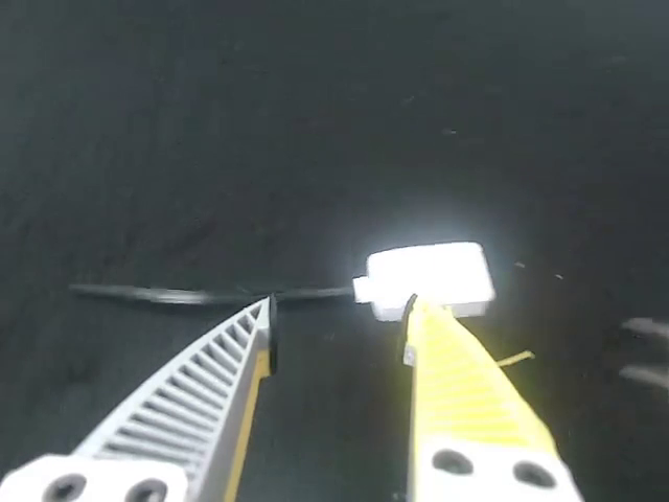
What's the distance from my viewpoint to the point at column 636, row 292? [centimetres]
22.6 centimetres
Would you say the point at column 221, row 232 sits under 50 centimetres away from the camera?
yes
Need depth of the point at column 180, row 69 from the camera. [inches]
11.9 inches
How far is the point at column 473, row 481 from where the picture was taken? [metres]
0.069 metres
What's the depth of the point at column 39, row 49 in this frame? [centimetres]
31.1 centimetres
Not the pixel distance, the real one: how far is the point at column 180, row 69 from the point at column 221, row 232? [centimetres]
12.9 centimetres
